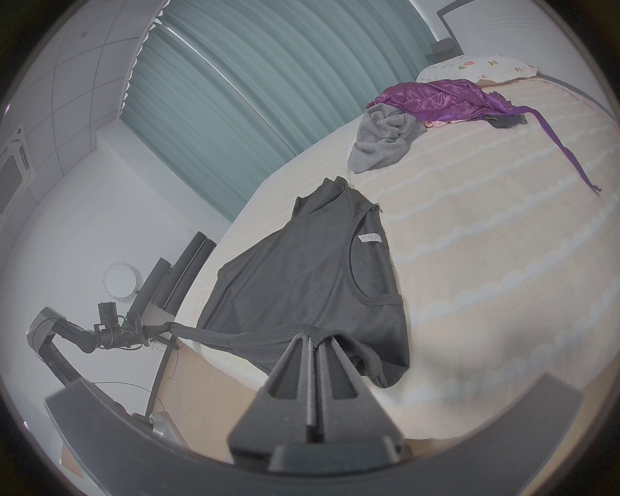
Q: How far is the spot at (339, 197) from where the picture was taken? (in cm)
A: 37.5 centimeters
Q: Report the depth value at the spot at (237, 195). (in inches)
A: 87.8 inches
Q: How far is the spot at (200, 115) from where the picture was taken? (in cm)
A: 136.3 centimeters
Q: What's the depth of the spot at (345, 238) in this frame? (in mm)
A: 279 millimeters
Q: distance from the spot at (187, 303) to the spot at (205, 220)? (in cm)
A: 203.7 centimeters
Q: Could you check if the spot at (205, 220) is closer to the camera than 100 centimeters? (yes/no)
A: No
